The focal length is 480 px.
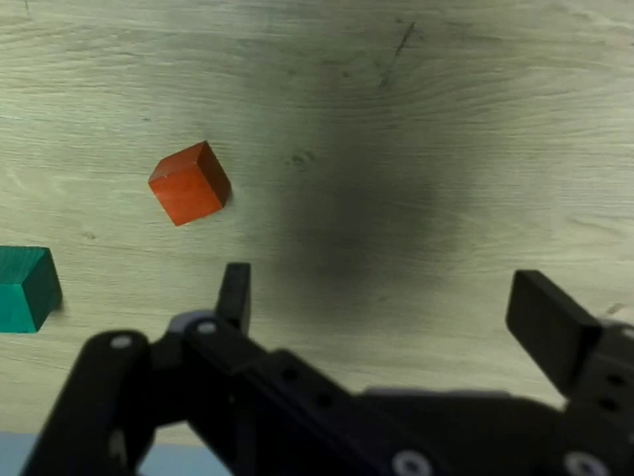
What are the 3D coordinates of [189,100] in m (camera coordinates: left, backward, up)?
(0.089, -0.330, 0.095)

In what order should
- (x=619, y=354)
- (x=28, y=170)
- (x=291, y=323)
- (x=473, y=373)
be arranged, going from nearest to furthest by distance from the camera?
1. (x=619, y=354)
2. (x=28, y=170)
3. (x=291, y=323)
4. (x=473, y=373)

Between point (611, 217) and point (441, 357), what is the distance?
18.6cm

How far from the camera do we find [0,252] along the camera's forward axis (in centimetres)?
37.9

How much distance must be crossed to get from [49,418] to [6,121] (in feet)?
1.068

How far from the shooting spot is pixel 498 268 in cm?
41.8

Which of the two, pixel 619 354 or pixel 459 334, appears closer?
pixel 619 354

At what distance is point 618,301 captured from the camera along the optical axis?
1.450 feet

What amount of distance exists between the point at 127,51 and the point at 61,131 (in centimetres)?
8.0

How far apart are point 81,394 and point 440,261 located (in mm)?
355

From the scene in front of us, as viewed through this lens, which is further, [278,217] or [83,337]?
[83,337]

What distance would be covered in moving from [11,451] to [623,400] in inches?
24.18

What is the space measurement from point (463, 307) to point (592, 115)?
181 millimetres

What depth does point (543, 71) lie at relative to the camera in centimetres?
33.2

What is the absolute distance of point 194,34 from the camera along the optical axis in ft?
1.010

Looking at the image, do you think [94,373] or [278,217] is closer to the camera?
[94,373]

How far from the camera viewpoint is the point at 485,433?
8.8cm

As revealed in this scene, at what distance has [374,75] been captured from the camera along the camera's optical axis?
328 mm

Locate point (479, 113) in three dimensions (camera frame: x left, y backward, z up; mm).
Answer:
(-112, -345, 86)

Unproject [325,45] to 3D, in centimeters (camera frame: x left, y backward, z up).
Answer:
(-0.5, -31.6, 12.5)

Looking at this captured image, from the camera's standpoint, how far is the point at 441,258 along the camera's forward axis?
1.345ft

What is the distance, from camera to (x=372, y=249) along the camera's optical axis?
1.321 feet

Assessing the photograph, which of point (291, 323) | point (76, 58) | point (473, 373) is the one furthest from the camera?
point (473, 373)
